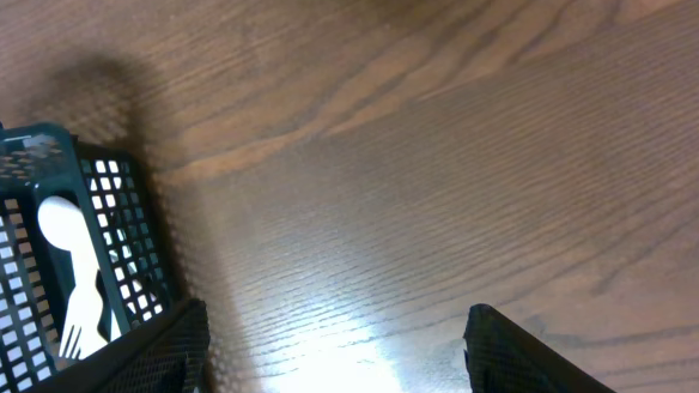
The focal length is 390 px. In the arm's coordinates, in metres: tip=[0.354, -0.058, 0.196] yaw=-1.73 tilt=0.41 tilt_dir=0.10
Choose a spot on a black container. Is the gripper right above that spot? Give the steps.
Black container: at (24, 164)
Where the gripper would land: (365, 225)
Offset right in the picture ≈ -0.245 m
Offset up in the picture ≈ 0.045 m
Picture right, in the arm's axes = (cos(yaw), sin(yaw)) = (cos(-1.73), sin(-1.73)) = (-0.159, -0.987)
Picture up, in the arm's axes = (-sin(yaw), cos(yaw)) = (0.987, -0.159)
Move = offset right × picture right + offset up × picture up = -0.245 × (-0.159, -0.987) + 0.045 × (0.987, -0.159) = (0.083, 0.235) m
New position = tip + move = (0.354, -0.058) + (0.083, 0.235) = (0.437, 0.177) m
Distance to move = √(0.083² + 0.235²) = 0.249 m
Lined up (within 0.02 m)? 0.249 ≥ 0.02, so no
